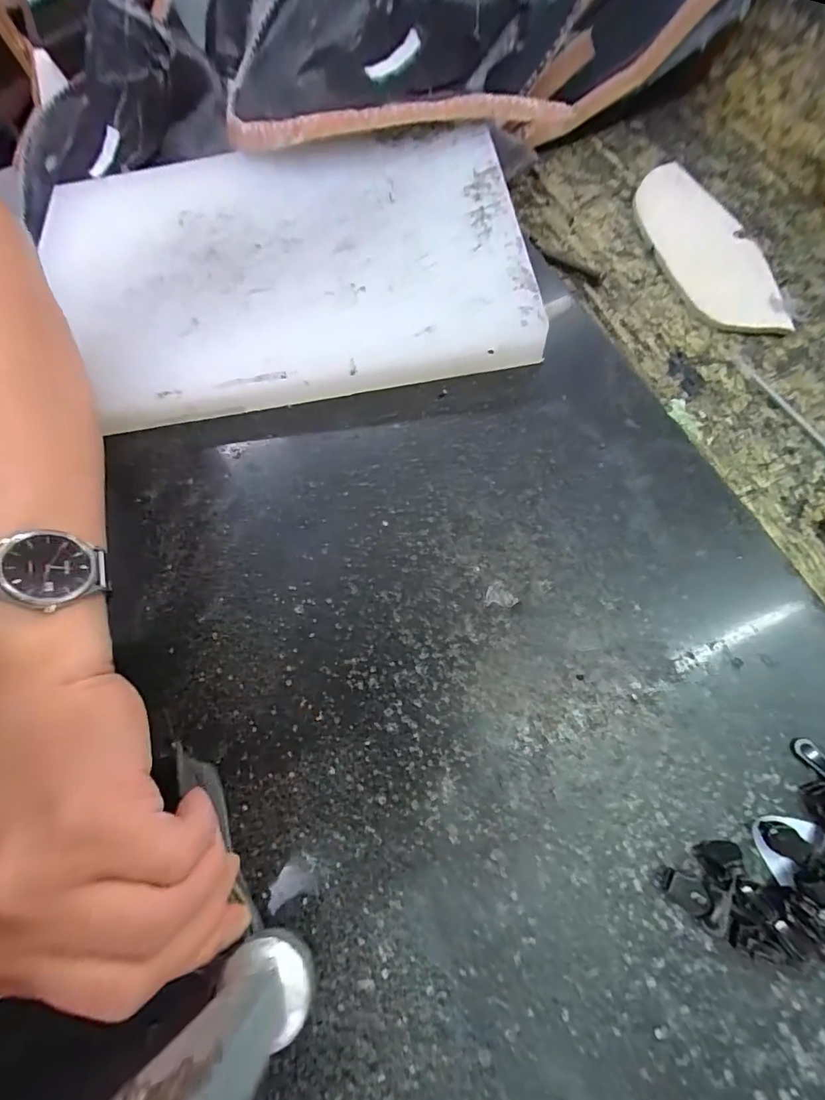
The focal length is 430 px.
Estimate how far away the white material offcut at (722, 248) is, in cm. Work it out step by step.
Edges: (651, 170), (784, 335)
Real span ≈ 14.6 cm
Apparent span = sqrt((784 - 651)^2 + (335 - 170)^2) = 212 px
Distance = focal length * real span / apparent span = 430 * 14.6 / 212 = 29.6 cm
